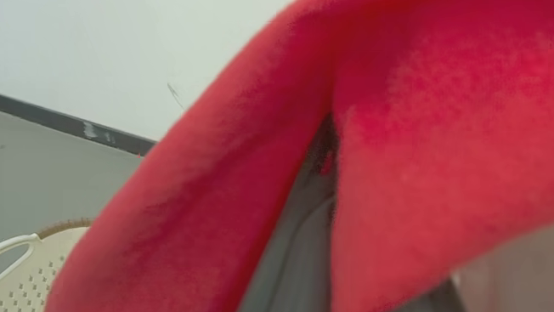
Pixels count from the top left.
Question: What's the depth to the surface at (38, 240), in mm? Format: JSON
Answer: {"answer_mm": 534}

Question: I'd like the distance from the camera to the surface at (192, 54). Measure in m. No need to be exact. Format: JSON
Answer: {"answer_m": 0.68}

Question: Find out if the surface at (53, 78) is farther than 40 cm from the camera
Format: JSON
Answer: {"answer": true}

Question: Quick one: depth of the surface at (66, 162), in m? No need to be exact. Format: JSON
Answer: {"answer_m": 0.85}

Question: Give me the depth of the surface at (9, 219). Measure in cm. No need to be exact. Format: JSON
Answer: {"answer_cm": 74}

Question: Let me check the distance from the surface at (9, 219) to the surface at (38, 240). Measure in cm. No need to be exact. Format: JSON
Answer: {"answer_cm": 26}

